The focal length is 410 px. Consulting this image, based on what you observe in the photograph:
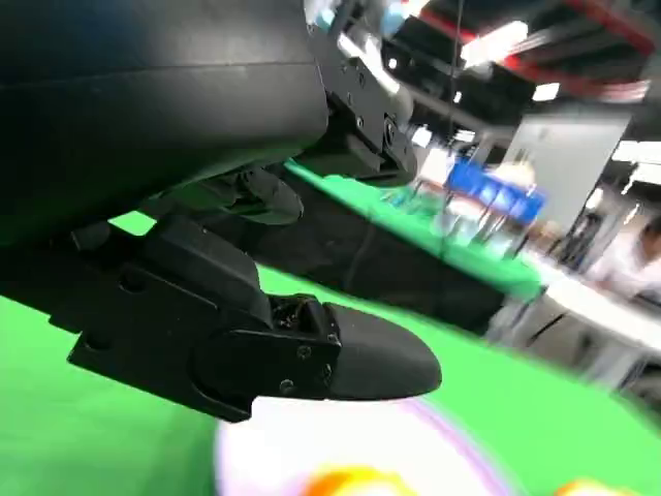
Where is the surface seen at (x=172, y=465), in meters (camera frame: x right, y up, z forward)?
(-0.085, -0.114, 0.211)

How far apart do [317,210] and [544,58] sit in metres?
5.086

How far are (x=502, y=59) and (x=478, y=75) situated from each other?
33.0 centimetres

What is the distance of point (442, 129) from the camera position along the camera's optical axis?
17.612 ft

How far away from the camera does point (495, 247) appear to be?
987mm

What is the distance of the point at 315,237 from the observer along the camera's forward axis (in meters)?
0.877

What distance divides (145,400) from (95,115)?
0.235 meters

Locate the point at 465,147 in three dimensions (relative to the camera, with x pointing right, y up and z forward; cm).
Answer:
(172.6, 137.4, 543.0)

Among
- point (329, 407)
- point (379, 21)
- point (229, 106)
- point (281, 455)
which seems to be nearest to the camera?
point (229, 106)

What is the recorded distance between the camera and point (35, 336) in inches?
10.04

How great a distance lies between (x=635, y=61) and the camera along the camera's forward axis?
3925 millimetres

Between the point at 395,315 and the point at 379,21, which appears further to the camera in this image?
the point at 379,21

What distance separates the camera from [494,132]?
17.735 ft

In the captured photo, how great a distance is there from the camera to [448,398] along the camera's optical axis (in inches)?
16.09

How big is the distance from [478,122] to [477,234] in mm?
4920

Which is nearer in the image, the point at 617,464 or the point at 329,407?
the point at 329,407

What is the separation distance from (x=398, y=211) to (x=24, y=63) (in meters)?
0.903

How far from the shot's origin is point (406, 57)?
5163 mm

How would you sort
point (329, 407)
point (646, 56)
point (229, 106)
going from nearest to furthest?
point (229, 106) → point (329, 407) → point (646, 56)

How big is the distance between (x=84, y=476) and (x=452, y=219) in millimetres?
875

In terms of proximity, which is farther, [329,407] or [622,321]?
[622,321]

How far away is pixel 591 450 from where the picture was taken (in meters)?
0.429

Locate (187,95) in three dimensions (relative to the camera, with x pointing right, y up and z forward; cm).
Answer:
(-2.2, 2.3, 6.1)
